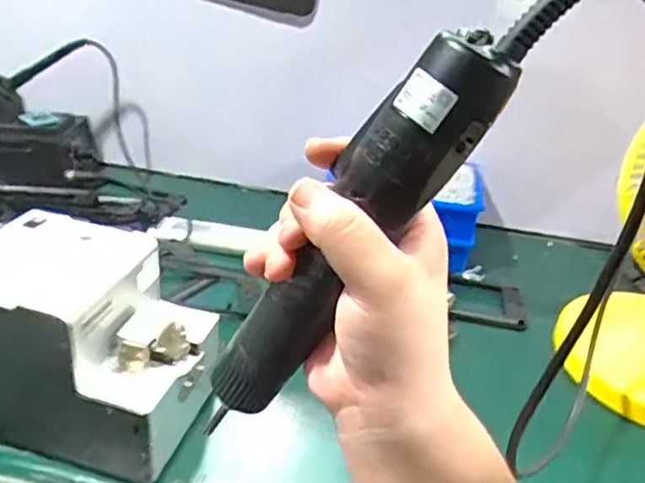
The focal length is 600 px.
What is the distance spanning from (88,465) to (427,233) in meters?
0.35

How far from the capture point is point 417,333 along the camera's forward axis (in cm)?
24.9

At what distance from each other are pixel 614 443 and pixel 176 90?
2.982 feet

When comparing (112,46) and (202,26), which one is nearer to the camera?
(202,26)

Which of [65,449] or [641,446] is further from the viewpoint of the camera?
[641,446]

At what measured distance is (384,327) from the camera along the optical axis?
242mm

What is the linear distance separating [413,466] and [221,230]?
0.57 meters

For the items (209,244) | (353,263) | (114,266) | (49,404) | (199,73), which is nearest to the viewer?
(353,263)

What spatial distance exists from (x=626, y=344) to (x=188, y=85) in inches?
32.53

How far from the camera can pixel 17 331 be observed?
0.41 meters

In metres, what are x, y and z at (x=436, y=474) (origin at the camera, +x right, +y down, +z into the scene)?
(0.049, 0.100, 0.260)

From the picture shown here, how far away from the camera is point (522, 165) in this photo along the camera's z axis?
753mm

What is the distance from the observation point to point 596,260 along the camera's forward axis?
2.800 feet

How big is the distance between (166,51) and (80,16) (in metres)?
0.17

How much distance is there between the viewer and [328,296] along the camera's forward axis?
26.8cm

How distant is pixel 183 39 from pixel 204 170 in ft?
1.17

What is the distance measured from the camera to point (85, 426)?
1.461 ft

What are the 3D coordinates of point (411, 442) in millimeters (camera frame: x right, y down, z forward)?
(38, 85, 256)

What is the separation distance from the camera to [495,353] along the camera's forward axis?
664 mm

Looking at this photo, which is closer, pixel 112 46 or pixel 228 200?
pixel 228 200

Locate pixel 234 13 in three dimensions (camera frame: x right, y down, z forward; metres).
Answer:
(-0.127, -0.330, 0.874)

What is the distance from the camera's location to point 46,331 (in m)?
0.40

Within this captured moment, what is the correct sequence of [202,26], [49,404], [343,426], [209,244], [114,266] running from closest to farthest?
[343,426] < [49,404] < [114,266] < [209,244] < [202,26]
